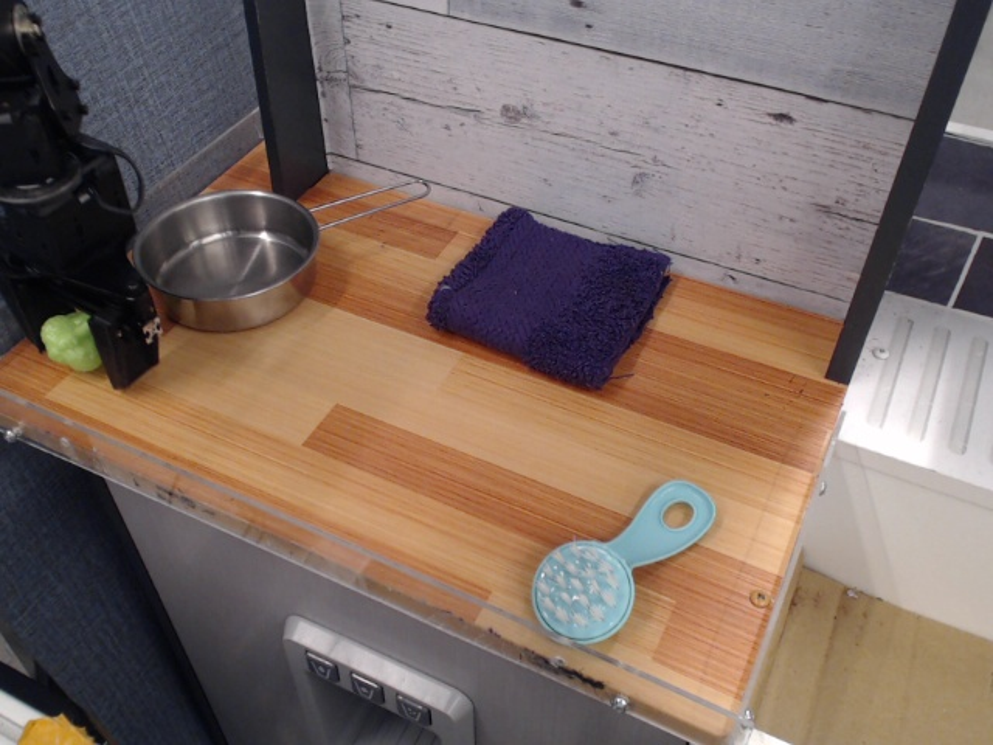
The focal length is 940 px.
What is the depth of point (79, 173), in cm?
41.5
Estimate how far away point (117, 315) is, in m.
0.431
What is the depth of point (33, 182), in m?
0.400
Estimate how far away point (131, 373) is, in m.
0.457
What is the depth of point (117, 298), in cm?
43.4
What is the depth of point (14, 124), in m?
0.381
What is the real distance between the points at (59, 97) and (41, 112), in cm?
1.0
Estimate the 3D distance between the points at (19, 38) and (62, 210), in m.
0.080
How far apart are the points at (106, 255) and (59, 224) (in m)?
0.028
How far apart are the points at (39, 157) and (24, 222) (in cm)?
3.7
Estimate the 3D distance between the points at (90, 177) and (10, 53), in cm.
7.4
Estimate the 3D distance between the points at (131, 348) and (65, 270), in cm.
5.0
